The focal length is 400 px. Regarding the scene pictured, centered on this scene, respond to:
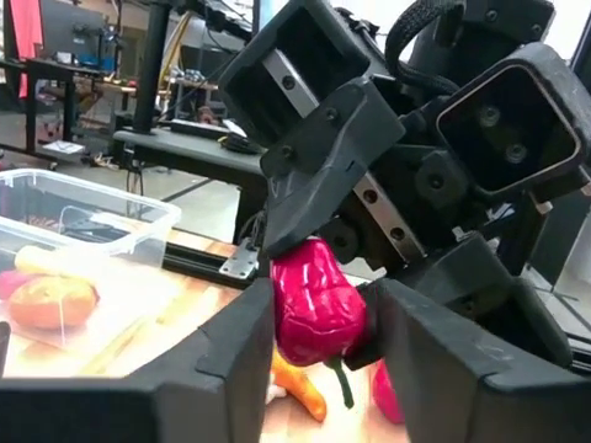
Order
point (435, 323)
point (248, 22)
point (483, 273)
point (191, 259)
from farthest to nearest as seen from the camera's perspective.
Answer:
point (248, 22) → point (191, 259) → point (483, 273) → point (435, 323)

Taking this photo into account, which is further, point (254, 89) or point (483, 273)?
point (254, 89)

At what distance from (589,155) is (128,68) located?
5.067 metres

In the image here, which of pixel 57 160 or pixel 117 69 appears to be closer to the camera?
pixel 57 160

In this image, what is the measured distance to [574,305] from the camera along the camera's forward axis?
342.4cm

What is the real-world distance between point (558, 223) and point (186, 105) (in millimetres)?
4625

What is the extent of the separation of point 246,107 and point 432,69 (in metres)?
0.102

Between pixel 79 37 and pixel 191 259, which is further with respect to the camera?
pixel 79 37

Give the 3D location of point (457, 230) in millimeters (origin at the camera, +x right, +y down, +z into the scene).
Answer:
(73, 4, 181)

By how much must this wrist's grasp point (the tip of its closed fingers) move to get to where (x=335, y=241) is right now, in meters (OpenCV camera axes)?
(0.010, -0.010, 0.083)

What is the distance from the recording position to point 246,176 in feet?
3.228

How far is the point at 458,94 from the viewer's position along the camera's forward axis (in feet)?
0.539

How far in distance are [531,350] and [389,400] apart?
1.085 ft

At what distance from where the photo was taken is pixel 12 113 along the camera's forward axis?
201.01 inches

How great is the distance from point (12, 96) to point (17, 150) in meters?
1.884

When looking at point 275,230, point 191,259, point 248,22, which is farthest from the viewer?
point 248,22

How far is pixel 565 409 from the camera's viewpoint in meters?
0.043

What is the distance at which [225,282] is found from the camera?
679mm

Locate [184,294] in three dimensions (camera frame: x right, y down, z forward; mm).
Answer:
(-176, 115, 625)

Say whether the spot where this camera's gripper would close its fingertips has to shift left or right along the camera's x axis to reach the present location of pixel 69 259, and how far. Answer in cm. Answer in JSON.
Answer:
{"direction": "left", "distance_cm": 24.1}

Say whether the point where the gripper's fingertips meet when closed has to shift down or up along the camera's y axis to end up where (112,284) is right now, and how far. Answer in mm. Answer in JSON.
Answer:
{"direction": "down", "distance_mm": 51}

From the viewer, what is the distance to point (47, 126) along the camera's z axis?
404.8 centimetres

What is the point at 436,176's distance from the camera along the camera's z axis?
0.555ft

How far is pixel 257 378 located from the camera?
0.081m

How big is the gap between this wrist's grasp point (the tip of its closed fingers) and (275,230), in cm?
2.4

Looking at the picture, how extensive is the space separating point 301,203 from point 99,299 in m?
0.385

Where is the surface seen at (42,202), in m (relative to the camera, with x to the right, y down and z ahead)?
(-0.376, -0.028, 0.584)
